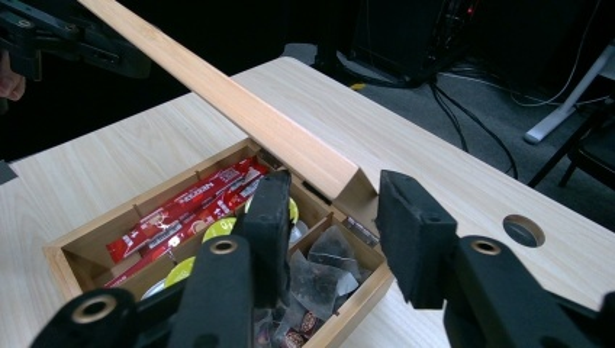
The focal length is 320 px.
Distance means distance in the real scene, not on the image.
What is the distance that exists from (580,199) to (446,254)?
1630 millimetres

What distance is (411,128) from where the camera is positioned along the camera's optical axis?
0.540 m

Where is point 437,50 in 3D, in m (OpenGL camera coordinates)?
(0.730, 0.693, -1.757)

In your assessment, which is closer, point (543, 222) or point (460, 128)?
point (543, 222)

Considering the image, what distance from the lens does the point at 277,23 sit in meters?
1.299

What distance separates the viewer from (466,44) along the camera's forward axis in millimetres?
1917

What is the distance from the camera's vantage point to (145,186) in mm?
424

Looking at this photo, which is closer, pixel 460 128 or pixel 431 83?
pixel 460 128

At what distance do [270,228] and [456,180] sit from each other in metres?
0.447

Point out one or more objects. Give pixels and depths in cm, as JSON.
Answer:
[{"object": "box", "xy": [65, 261], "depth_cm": 26.7}]

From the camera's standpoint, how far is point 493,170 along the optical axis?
479 mm

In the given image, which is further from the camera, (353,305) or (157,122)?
(157,122)

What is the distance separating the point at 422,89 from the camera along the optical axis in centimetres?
181.2

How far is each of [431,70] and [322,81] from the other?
4.559 feet

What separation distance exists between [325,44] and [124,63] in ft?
5.600

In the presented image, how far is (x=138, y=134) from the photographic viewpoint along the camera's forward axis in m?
0.497

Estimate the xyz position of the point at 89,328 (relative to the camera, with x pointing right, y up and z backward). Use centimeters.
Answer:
(-3.6, -2.6, -5.2)

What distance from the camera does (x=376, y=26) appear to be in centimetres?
172.6
